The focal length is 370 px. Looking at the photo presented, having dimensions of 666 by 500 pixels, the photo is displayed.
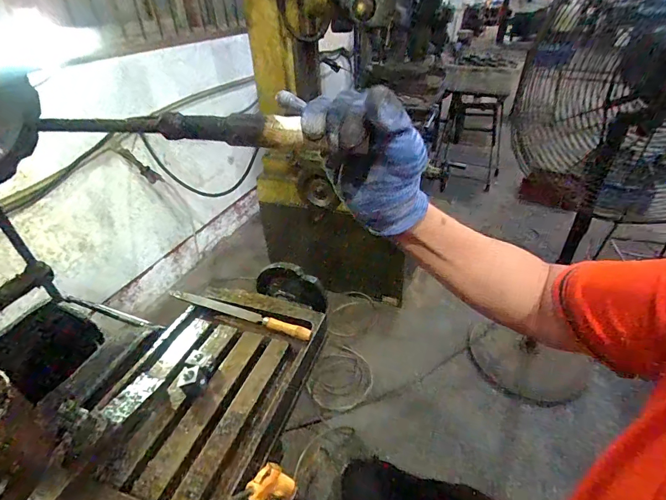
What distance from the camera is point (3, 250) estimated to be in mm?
1277

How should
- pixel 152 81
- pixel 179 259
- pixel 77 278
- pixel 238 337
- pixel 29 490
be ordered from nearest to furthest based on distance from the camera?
pixel 29 490 → pixel 238 337 → pixel 77 278 → pixel 152 81 → pixel 179 259

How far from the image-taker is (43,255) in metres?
1.383

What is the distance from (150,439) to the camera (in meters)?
0.466

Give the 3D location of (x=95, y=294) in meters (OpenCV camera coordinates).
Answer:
(-1.066, 0.200, 1.668)

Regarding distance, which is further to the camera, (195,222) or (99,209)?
(195,222)

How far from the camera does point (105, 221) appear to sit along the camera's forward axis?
165.2 cm

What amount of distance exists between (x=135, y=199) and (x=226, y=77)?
2.681ft

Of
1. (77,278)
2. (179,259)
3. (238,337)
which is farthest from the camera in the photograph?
(179,259)

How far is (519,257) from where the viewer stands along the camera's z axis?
1.240 ft

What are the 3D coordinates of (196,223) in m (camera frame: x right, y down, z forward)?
(-0.823, -0.158, 2.235)

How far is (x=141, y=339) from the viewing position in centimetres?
58.8

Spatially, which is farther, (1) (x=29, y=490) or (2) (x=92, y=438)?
(2) (x=92, y=438)

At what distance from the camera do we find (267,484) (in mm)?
432

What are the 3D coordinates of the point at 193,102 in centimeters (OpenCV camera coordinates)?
(-75.5, -80.0, 201.0)

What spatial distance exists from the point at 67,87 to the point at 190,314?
5.561ft

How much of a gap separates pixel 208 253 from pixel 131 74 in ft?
3.571

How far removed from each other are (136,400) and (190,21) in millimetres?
2211

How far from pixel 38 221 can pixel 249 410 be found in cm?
134.6

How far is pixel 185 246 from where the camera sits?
2.127 m

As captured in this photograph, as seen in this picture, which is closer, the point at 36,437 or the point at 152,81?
the point at 36,437

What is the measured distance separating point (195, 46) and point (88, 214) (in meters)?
0.922

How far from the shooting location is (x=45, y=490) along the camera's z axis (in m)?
0.383
